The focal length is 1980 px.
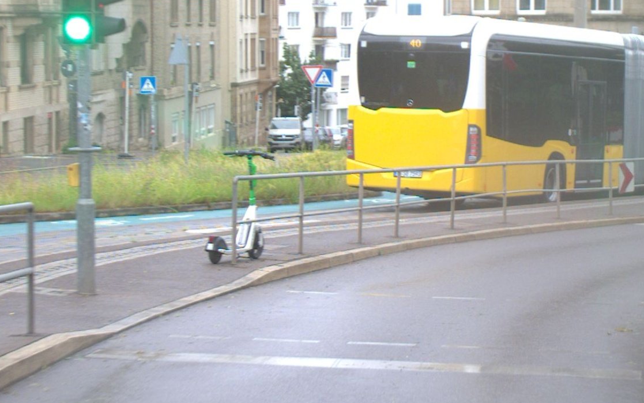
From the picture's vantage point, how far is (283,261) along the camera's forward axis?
20835 millimetres

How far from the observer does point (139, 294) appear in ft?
56.2

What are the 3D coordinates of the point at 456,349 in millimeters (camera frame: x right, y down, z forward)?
(941, 1027, 13889)

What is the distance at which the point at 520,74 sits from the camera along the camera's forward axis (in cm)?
3832

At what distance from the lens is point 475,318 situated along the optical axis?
53.1 feet

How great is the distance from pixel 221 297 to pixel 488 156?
51.9 ft

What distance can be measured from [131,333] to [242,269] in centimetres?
512

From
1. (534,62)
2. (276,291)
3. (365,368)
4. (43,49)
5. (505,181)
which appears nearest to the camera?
(365,368)

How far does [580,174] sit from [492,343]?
1694cm

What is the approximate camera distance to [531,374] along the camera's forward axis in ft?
40.6

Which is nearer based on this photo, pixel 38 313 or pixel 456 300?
pixel 38 313

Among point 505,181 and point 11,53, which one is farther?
point 11,53

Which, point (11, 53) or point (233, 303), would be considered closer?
point (233, 303)

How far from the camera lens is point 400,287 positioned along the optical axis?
761 inches

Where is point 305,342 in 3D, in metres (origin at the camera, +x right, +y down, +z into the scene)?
(-0.12, 1.00, 14.16)

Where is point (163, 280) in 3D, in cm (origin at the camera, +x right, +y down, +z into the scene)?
(-147, 73, 1837)

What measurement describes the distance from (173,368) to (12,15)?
54125 millimetres

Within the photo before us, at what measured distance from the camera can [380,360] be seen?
42.8ft

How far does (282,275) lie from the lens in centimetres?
1948

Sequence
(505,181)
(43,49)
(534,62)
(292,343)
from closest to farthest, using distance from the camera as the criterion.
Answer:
(292,343)
(505,181)
(534,62)
(43,49)

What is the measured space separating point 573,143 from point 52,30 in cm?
3541

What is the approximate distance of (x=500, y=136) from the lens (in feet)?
108

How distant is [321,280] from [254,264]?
71 cm
